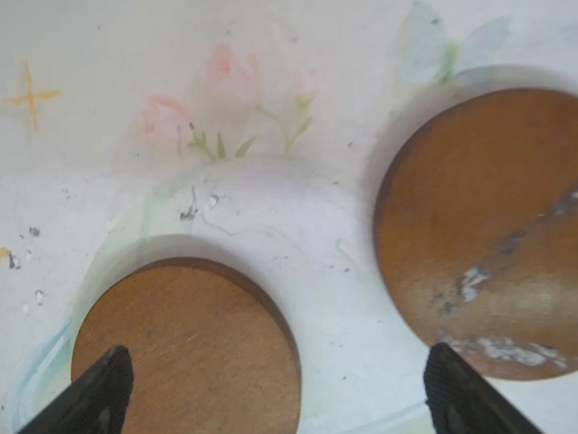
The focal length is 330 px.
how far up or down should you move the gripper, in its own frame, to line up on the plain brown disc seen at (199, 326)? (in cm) 3.4 cm down.
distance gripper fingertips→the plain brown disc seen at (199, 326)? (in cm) 6.5 cm.
